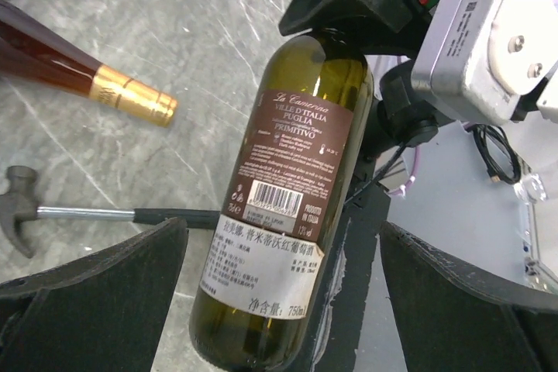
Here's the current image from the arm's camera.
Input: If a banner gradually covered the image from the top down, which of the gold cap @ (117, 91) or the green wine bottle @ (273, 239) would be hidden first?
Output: the gold cap
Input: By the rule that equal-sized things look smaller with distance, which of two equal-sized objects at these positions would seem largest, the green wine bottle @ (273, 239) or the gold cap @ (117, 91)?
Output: the green wine bottle
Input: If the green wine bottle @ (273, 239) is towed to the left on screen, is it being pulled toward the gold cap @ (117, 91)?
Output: yes
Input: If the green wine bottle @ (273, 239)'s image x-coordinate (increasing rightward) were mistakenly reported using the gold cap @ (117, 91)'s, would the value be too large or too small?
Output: too small
